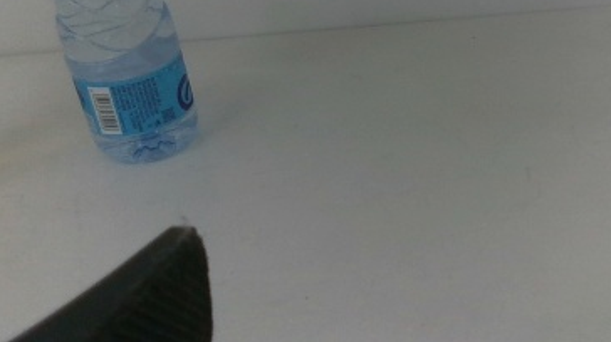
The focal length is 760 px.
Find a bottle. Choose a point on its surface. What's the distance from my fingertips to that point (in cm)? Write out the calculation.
Where the fingertips would meet: at (435, 290), depth ~ 11.9 cm
Bottle: at (114, 17), depth ~ 44.0 cm
Forward = object depth - fingertip depth = 44.0 - 11.9 = 32.1 cm
Right of the fingertips ~ -16.5 cm
Down from the fingertips ~ -7.2 cm
Straight-line distance = sqrt(forward**2 + right**2 + down**2) = sqrt(32.1**2 + (-16.5)**2 + (-7.2)**2) = 36.8 cm
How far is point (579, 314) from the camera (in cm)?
33.3
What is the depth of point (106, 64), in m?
0.446
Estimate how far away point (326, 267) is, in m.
0.376
